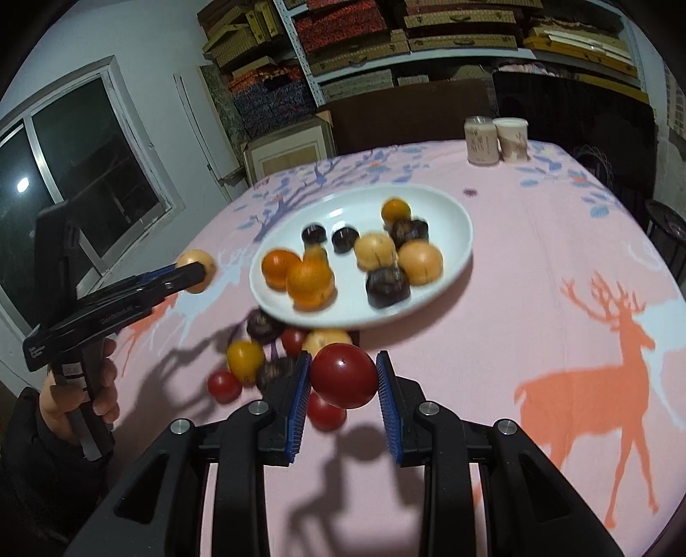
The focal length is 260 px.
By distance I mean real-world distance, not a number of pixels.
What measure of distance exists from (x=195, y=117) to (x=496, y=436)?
71.63 inches

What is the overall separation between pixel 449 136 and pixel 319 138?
2.262ft

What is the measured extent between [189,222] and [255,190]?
0.915m

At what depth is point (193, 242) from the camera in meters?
0.533

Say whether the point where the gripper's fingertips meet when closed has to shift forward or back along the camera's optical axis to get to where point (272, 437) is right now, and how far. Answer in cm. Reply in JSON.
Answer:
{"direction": "back", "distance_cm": 6.3}

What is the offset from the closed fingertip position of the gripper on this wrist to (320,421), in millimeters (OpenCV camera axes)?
(-18, 54, 39)

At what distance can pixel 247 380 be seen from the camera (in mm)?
216

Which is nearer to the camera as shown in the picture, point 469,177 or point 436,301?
point 436,301

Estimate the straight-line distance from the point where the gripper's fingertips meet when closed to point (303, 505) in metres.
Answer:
0.115

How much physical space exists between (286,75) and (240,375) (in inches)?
72.72

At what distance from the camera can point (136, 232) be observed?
107.5cm

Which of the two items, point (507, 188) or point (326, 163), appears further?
point (326, 163)

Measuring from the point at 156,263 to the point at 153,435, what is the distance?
128.5 cm

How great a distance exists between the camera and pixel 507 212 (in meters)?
0.293

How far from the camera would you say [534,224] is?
0.259 metres

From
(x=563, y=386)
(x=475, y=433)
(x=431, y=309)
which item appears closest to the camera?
(x=475, y=433)

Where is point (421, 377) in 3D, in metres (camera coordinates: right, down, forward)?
(0.058, 0.064, 0.187)

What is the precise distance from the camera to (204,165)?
1312mm

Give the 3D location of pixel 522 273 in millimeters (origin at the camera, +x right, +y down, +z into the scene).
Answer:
(176, -19, 220)

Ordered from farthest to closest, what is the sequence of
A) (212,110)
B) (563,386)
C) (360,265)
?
(212,110), (360,265), (563,386)

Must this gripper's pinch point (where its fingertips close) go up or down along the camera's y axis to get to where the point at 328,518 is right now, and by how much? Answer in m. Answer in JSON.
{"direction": "down", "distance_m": 0.113}

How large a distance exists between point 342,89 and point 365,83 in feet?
0.445

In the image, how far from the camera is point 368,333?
23.2 cm

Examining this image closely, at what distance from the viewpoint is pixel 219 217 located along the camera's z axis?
594mm

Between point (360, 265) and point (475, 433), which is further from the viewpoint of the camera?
point (360, 265)

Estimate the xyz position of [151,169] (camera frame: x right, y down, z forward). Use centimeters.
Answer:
(-108.7, -69.4, 106.6)

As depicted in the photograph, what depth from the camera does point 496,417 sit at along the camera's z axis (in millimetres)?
143
